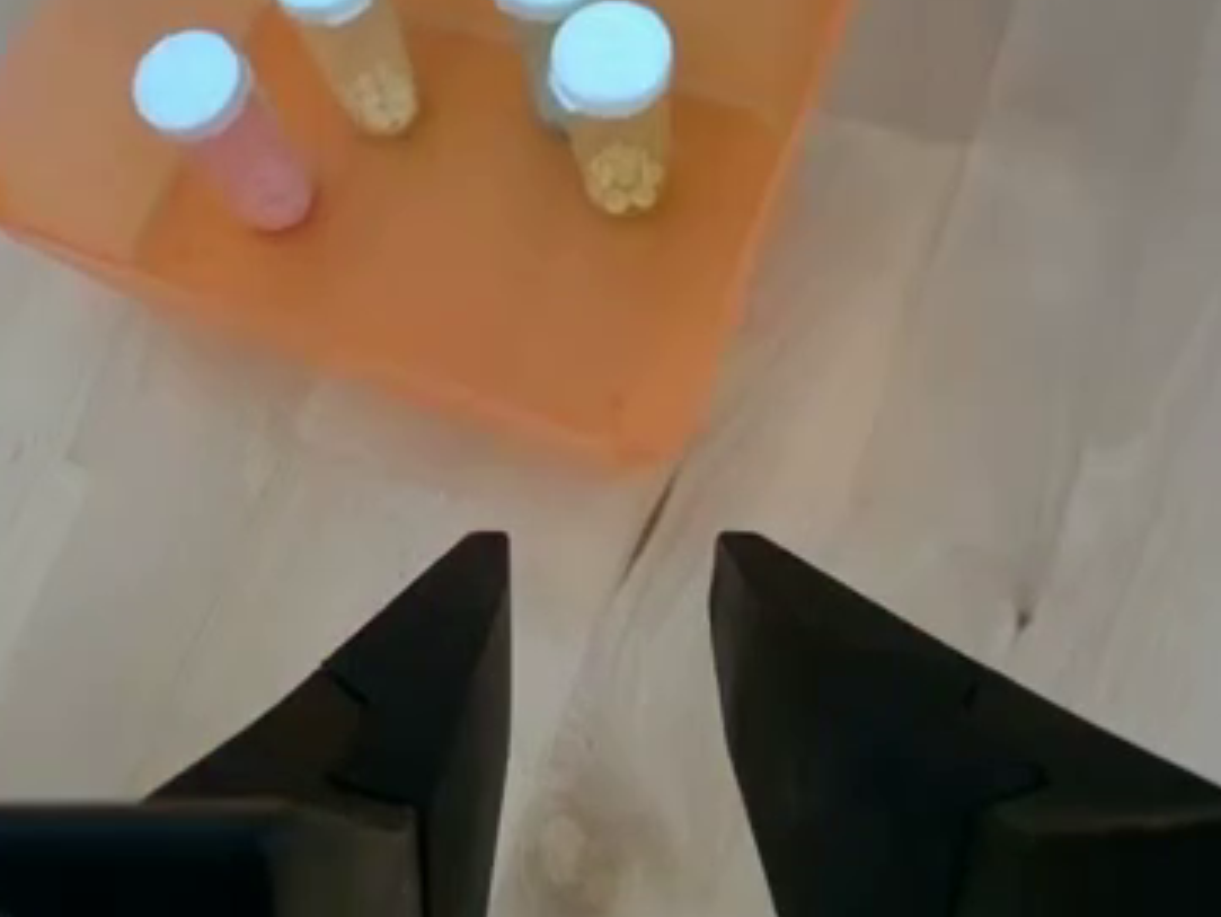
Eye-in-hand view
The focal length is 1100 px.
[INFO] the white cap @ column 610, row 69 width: 2.6 cm
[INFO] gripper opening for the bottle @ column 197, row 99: 2.2 cm
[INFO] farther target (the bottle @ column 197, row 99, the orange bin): The orange bin
